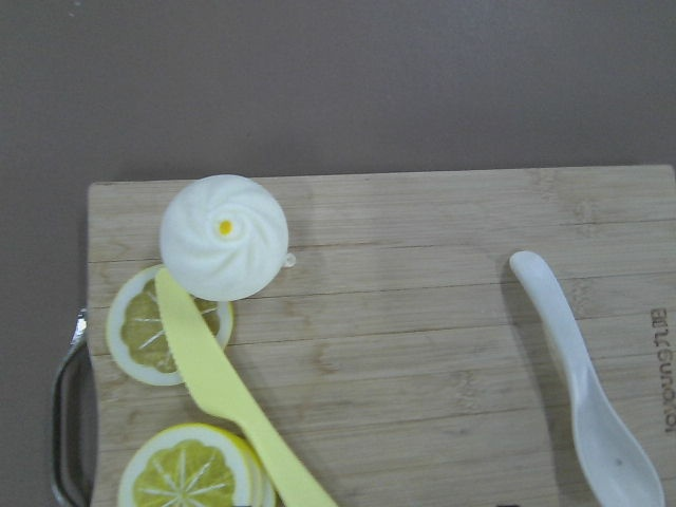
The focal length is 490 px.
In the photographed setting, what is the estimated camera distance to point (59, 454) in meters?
0.235

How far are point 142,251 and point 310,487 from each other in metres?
0.139

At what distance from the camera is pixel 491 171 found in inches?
10.90

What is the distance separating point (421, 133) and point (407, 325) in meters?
0.111

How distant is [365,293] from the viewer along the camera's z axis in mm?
258

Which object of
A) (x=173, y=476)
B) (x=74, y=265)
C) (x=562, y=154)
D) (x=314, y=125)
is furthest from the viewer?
(x=562, y=154)

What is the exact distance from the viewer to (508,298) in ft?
0.886

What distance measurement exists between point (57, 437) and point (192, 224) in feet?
0.417

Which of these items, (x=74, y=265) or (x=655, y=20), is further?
(x=655, y=20)

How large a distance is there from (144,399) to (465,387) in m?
0.161

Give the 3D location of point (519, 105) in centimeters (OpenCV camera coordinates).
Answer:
(10.8, -9.1, 29.4)

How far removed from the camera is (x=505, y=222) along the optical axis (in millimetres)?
275

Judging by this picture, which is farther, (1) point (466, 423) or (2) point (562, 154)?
(2) point (562, 154)

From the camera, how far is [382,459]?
0.248 metres

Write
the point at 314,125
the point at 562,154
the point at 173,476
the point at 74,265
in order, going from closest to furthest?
the point at 173,476
the point at 74,265
the point at 314,125
the point at 562,154

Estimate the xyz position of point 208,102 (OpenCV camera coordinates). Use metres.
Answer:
(-0.070, -0.083, 0.267)

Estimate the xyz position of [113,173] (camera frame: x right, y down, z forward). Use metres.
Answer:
(-0.117, -0.043, 0.255)

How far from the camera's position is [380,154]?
278 millimetres

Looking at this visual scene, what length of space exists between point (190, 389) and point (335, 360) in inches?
2.80

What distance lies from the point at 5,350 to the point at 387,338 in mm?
188

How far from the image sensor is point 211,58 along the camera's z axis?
27.0 cm

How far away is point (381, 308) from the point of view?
25.8 cm

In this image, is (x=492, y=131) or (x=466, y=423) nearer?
(x=466, y=423)
